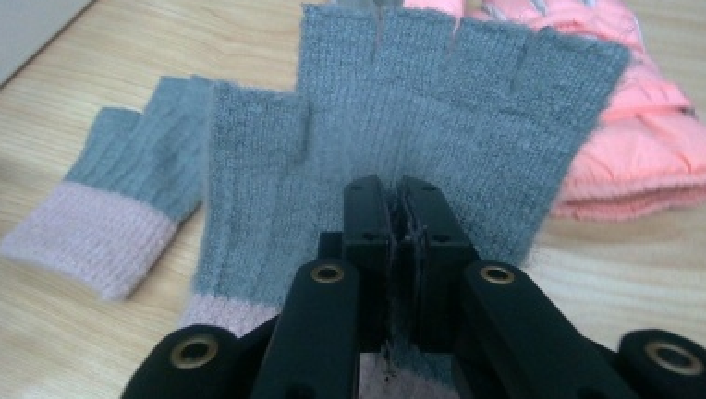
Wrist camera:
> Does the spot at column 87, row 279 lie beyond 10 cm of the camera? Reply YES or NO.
YES
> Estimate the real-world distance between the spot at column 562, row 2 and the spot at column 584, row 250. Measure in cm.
16.7
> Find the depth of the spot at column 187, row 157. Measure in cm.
25.0
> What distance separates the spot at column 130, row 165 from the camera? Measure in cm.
24.9
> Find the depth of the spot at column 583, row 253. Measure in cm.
22.5
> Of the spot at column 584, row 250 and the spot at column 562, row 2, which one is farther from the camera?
spot at column 562, row 2
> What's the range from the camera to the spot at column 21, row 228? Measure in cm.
22.2
